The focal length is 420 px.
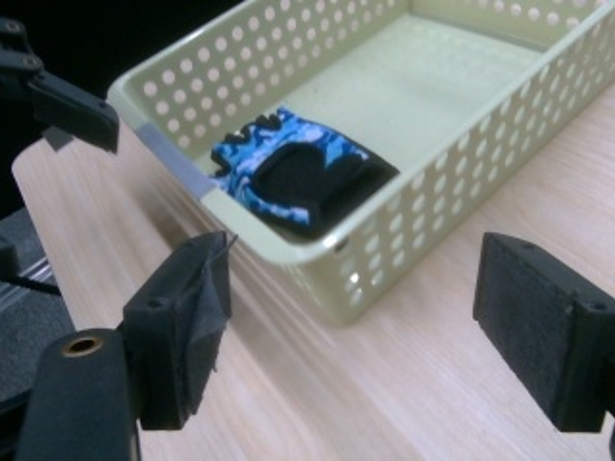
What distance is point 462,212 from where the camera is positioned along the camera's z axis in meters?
0.23

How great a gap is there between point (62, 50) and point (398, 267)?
3.487 feet

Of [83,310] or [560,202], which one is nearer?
[560,202]

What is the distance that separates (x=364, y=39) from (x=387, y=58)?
3.8 cm

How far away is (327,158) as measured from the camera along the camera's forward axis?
26.9 cm

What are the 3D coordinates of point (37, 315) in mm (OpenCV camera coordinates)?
(-760, 241, 1182)

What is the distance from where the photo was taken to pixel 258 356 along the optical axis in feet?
0.74

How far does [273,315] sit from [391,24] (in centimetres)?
30.0

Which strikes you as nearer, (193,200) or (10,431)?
(10,431)

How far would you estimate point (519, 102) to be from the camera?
19.7 centimetres

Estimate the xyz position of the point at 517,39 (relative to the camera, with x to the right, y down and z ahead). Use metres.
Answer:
(0.168, -0.152, 0.327)

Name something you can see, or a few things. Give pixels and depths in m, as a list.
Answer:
- basket (360, 260): 0.184 m

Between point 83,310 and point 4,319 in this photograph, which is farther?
point 4,319

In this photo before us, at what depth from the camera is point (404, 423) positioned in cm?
18.8

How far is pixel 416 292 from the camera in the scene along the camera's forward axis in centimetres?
22.4

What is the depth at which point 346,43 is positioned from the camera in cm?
37.0

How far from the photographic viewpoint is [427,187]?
0.608 feet

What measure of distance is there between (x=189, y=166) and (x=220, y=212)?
3.8cm
